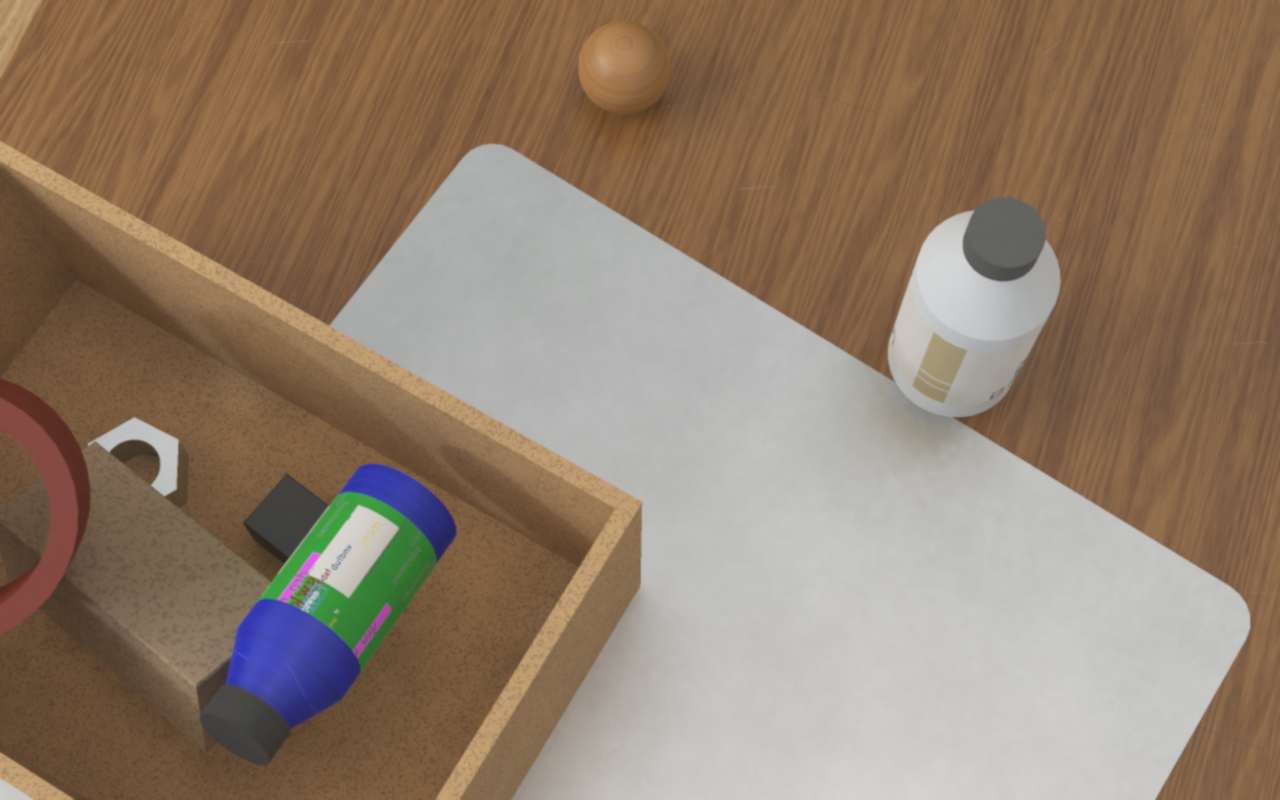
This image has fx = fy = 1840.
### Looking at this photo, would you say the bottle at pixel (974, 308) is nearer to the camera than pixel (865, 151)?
Yes

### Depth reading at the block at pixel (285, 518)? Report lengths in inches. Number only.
30.2

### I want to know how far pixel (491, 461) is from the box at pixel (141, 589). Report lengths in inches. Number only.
5.6

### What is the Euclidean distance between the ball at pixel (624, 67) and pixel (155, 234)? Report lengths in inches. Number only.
9.2

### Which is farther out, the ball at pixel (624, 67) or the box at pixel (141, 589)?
ball

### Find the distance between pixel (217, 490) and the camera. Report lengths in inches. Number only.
31.5

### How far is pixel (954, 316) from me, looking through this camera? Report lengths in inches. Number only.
28.8

